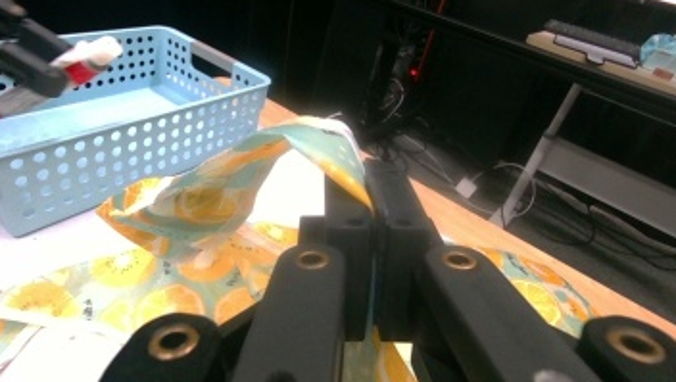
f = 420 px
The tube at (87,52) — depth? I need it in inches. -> 10.5 inches
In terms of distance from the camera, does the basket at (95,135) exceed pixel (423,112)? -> no
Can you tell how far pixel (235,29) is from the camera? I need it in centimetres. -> 154.8 centimetres
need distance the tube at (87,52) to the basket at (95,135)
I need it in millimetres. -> 78 millimetres
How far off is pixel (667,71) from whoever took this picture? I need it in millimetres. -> 1030 millimetres
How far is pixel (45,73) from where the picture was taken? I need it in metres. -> 0.254 metres
